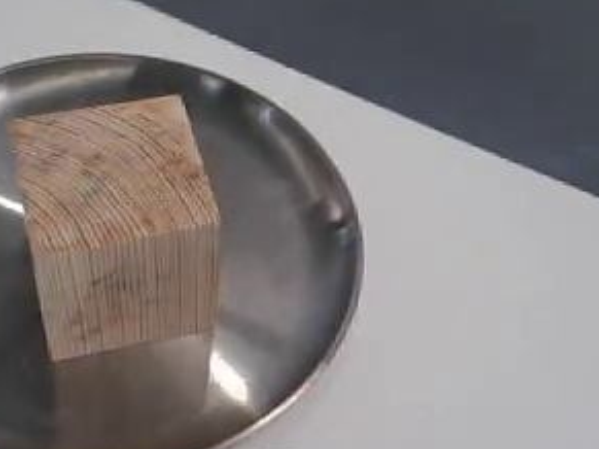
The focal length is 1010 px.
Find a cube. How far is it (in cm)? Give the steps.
Position in the image: (116, 190)
Endpoints: (101, 106), (144, 343)
Span in pixels = sqrt((144 - 101)**2 + (343 - 106)**2) = 241 px
True span ~ 11.1 cm
Distance from the camera = focal length * true span / span in pixels = 1010 * 11.1 / 241 = 46.5 cm
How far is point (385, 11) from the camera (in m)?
1.084
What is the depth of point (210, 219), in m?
0.425
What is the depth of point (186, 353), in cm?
48.1
